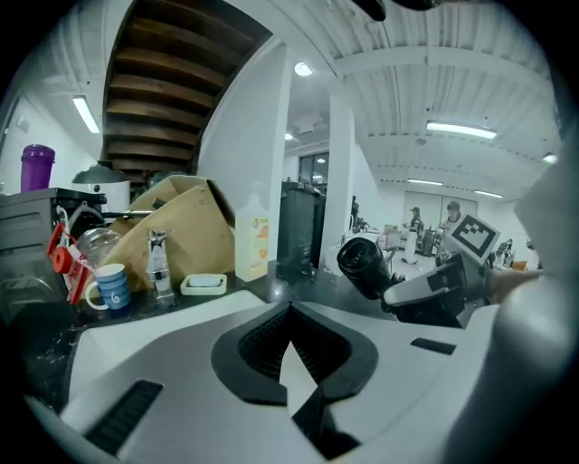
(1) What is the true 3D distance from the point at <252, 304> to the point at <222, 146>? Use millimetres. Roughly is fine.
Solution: 1596 mm
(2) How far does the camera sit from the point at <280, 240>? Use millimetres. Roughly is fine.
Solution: 1147 mm
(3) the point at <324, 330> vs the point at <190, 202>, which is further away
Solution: The point at <190, 202>
